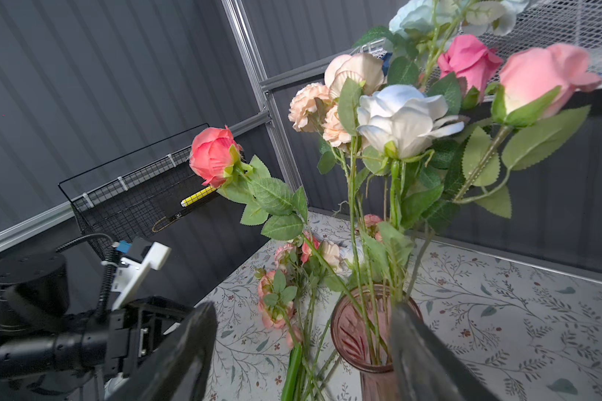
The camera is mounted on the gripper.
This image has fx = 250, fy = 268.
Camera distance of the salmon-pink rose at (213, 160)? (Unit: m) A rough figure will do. Around 0.31 m.
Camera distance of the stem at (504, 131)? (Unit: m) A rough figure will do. Around 0.19 m.
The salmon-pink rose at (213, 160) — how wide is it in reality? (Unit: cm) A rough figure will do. Around 6 cm.
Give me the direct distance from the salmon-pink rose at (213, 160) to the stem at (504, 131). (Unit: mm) Around 295 mm.
